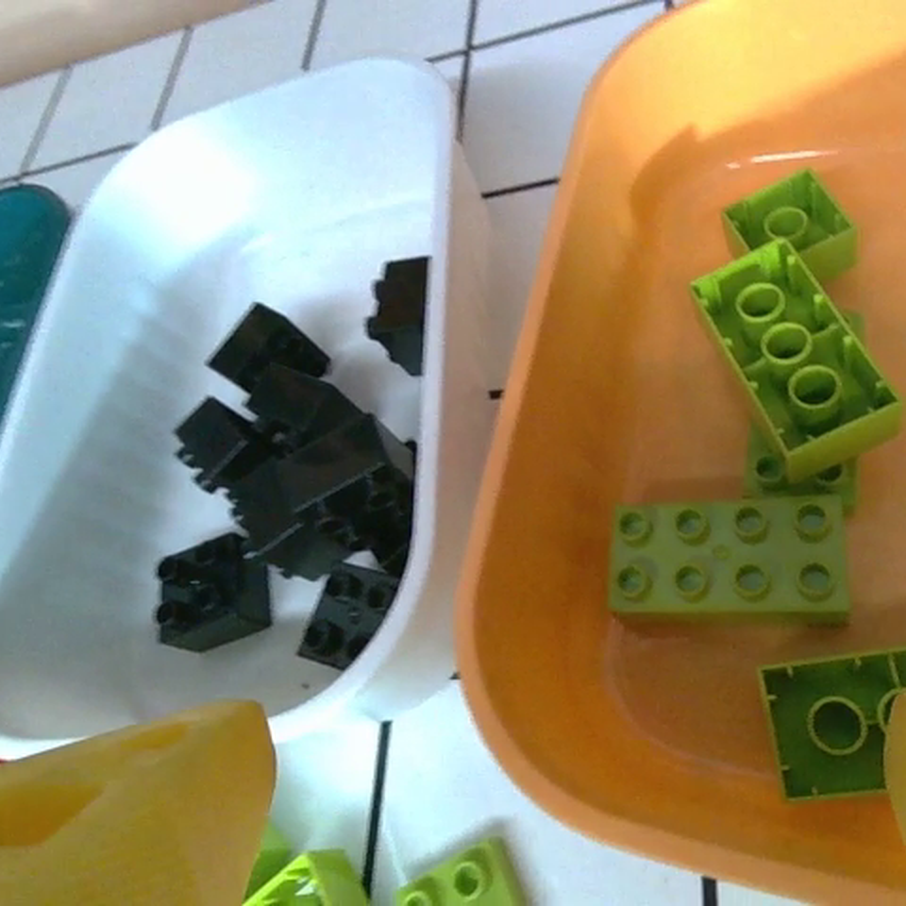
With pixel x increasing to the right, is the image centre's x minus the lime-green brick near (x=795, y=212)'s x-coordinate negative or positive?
Negative.
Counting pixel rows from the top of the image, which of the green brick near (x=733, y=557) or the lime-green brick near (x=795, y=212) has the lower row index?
The lime-green brick.
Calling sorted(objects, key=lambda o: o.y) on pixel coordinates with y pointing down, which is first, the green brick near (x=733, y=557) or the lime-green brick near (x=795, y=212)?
The lime-green brick.
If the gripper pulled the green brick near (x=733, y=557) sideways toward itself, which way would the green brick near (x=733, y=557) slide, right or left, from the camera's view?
Left.
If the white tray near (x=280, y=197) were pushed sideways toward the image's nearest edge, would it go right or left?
Left.
